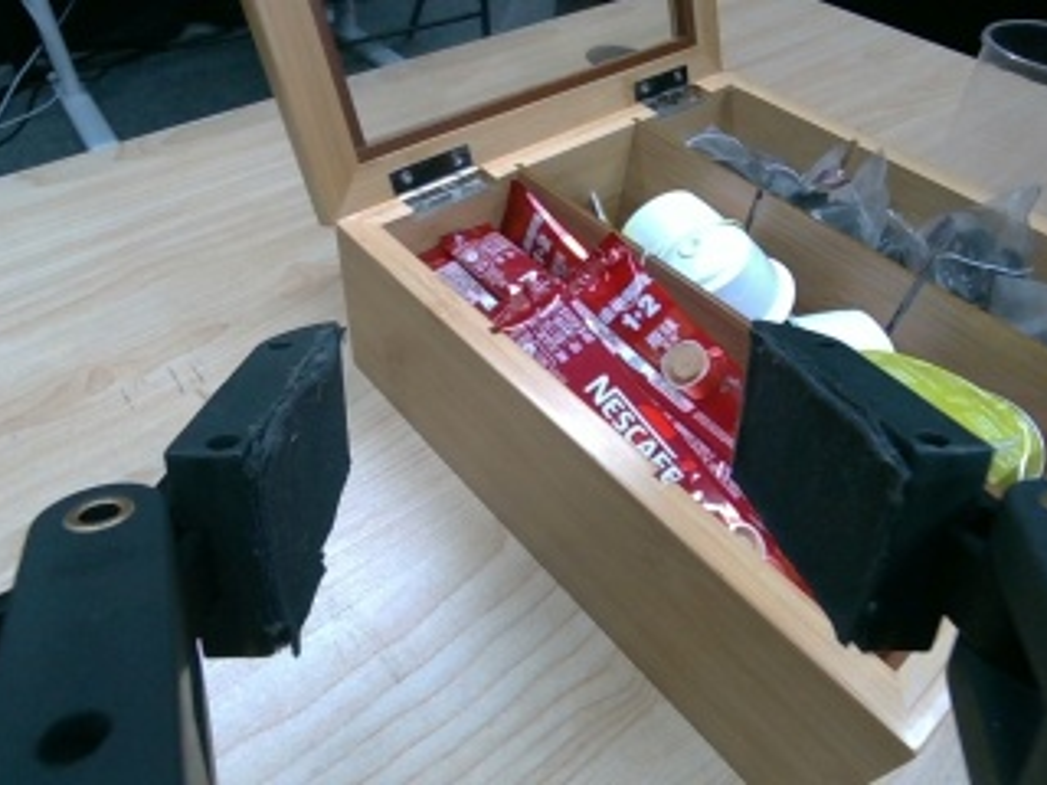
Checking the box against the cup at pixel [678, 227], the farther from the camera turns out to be the cup.
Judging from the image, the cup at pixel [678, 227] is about 70 mm long.
